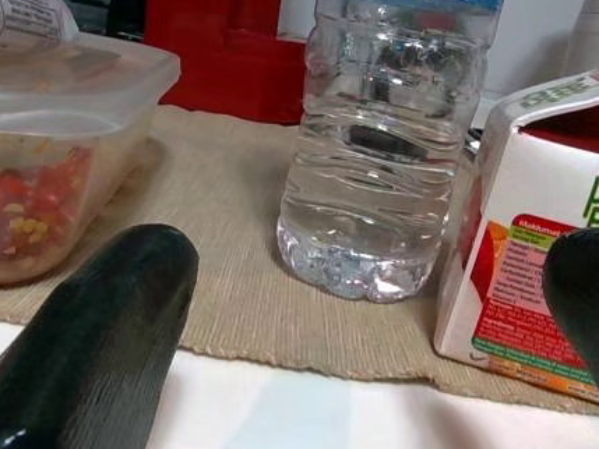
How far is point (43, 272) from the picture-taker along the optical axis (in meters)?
0.164

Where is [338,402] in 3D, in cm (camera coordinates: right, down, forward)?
(1.0, 4.4, 14.1)

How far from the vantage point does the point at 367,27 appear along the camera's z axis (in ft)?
0.532

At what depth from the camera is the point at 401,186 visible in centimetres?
17.7

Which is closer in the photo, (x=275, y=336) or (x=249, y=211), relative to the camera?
(x=275, y=336)

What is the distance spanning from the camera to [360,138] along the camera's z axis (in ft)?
0.573

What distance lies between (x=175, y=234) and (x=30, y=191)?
68 millimetres

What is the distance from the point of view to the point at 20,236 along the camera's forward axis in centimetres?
14.9

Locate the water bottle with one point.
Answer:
(401, 89)

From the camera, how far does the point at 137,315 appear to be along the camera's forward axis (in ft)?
0.246

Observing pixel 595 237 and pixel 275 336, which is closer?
pixel 595 237

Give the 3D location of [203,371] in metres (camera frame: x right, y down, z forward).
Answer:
(-0.024, 0.037, 0.143)

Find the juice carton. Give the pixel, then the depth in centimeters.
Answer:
[521,278], 14.6 centimeters

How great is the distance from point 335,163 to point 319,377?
0.068 meters

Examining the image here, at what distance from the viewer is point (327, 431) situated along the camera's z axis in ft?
0.430

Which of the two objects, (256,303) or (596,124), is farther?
(256,303)

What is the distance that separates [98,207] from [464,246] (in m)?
0.117

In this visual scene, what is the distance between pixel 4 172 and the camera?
0.448ft

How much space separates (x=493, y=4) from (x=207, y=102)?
0.300m
